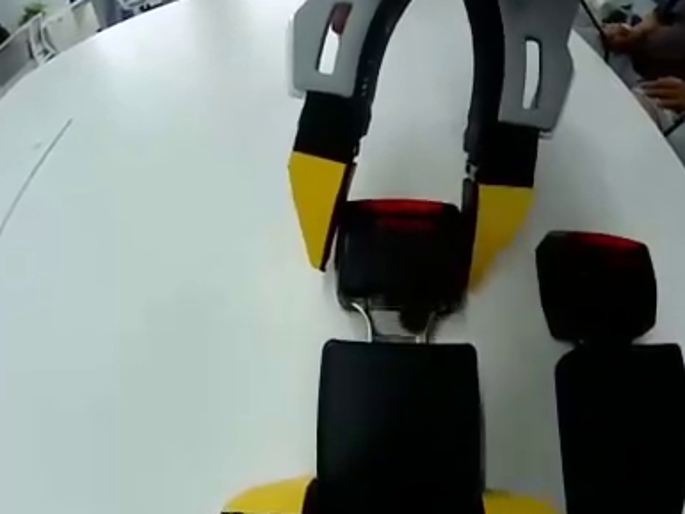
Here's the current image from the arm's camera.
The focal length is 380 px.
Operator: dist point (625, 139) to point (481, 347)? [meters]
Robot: 0.218 m.
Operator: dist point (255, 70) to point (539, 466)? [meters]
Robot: 0.338 m.
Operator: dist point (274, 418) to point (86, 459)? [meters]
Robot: 0.104 m.
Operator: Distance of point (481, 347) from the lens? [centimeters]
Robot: 14.6 cm.
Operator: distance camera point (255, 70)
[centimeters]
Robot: 29.1 cm.
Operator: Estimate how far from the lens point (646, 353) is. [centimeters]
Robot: 10.5 cm.
